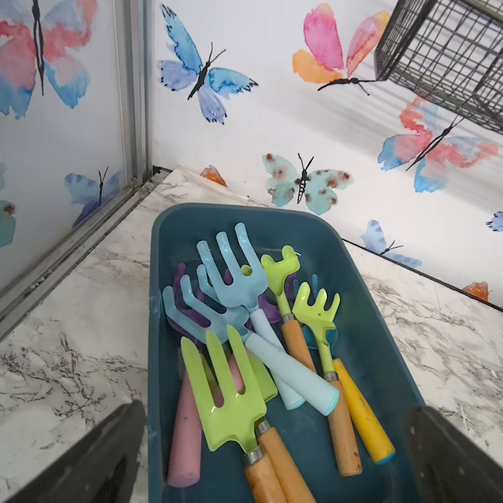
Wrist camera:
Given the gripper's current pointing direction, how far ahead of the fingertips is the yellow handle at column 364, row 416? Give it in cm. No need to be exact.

Something like 13 cm.

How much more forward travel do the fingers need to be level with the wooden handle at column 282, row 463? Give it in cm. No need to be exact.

Roughly 8 cm.

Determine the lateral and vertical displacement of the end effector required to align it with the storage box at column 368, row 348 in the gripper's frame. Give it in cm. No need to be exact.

The sideways and vertical offset from the gripper's axis to the storage box at column 368, row 348 is 11 cm to the right and 15 cm down.

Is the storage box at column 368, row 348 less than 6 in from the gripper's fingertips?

no

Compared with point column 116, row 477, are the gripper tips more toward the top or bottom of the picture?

The gripper tips are closer to the top edge than point column 116, row 477.

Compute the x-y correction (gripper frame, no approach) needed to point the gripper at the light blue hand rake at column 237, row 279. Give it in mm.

It's 45 mm to the left and 96 mm down.

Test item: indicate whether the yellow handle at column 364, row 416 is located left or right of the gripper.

The answer is right.

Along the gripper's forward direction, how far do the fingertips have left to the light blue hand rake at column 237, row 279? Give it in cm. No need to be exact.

The light blue hand rake at column 237, row 279: 24 cm.

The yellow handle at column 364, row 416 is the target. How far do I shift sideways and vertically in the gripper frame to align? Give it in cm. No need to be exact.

Aligning the claw with the yellow handle at column 364, row 416 in the gripper frame takes 9 cm to the right and 18 cm down.

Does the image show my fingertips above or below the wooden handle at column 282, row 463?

The fingertips appear above the wooden handle at column 282, row 463 in the image.

